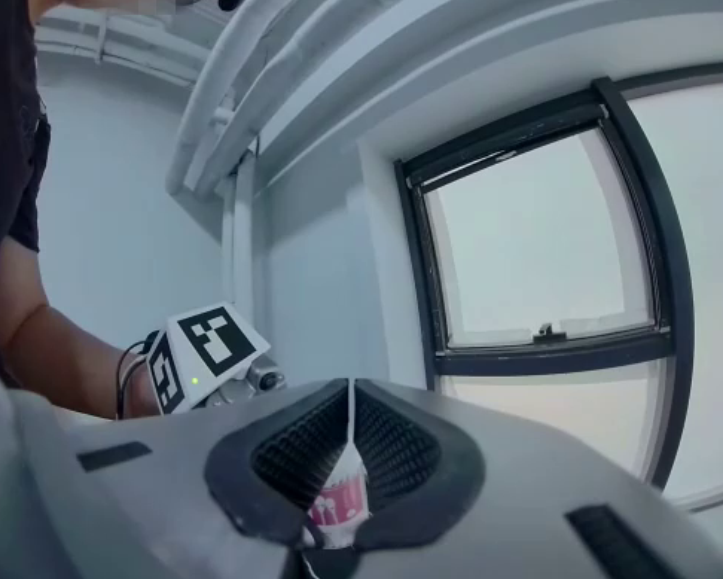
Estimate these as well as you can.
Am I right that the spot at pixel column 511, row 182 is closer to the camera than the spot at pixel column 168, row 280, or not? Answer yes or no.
Yes.
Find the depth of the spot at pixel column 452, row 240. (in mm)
855
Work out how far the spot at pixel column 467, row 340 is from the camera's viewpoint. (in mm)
845
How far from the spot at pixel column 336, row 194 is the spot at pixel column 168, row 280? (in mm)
1042
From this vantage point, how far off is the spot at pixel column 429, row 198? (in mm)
892
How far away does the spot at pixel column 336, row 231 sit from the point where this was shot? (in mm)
817
